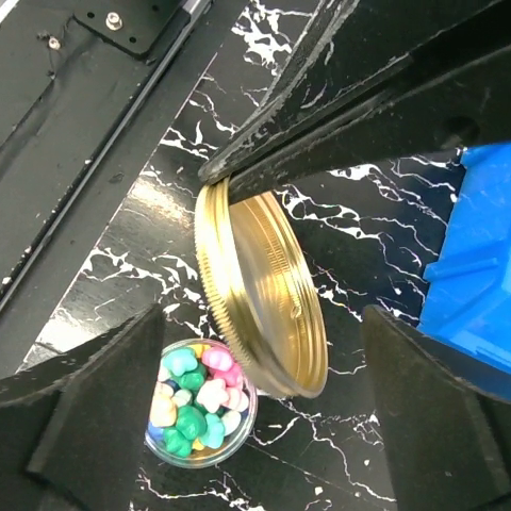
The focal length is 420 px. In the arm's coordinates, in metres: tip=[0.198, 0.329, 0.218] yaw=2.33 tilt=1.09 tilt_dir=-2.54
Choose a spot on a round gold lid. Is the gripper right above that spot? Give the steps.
Round gold lid: at (280, 290)
Going straight down, the gripper lands at: (194, 332)
Offset right in the image ≈ 0.015 m
Offset up in the image ≈ 0.012 m
Image right, in the arm's axes = (cos(yaw), sin(yaw)) = (cos(2.33), sin(2.33)) = (-0.688, 0.725)
Image up, in the arm's axes = (-sin(yaw), cos(yaw)) = (-0.725, -0.688)
Move = offset right × image right + offset up × image up = 0.015 × (-0.688, 0.725) + 0.012 × (-0.725, -0.688) = (-0.019, 0.003) m
Goal = tip + move = (0.198, 0.329) + (-0.019, 0.003) = (0.179, 0.332) m
Distance to move = √((-0.019)² + 0.003²) = 0.019 m
Lined up (within 0.02 m)? 0.019 < 0.02, so yes
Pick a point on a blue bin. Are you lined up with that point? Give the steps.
Blue bin: at (477, 306)
Going straight down, the gripper lands at: (194, 332)
Offset right in the image ≈ 0.199 m
Offset up in the image ≈ 0.017 m
Image right, in the arm's axes = (cos(yaw), sin(yaw)) = (cos(2.33), sin(2.33)) = (-0.688, 0.725)
Image up, in the arm's axes = (-sin(yaw), cos(yaw)) = (-0.725, -0.688)
Move = offset right × image right + offset up × image up = 0.199 × (-0.688, 0.725) + 0.017 × (-0.725, -0.688) = (-0.149, 0.133) m
Goal = tip + move = (0.198, 0.329) + (-0.149, 0.133) = (0.049, 0.462) m
Distance to move = √((-0.149)² + 0.133²) = 0.200 m
Lined up (within 0.02 m)? 0.200 ≥ 0.02, so no
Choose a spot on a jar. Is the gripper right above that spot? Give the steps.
Jar: at (210, 457)
Going straight down, the gripper lands at: (194, 332)
Offset right in the image ≈ 0.007 m
Offset up in the image ≈ -0.085 m
Image right, in the arm's axes = (cos(yaw), sin(yaw)) = (cos(2.33), sin(2.33)) = (-0.688, 0.725)
Image up, in the arm's axes = (-sin(yaw), cos(yaw)) = (-0.725, -0.688)
Move = offset right × image right + offset up × image up = 0.007 × (-0.688, 0.725) + (-0.085) × (-0.725, -0.688) = (0.057, 0.064) m
Goal = tip + move = (0.198, 0.329) + (0.057, 0.064) = (0.255, 0.393) m
Distance to move = √(0.057² + 0.064²) = 0.086 m
Lined up (within 0.02 m)? 0.086 ≥ 0.02, so no
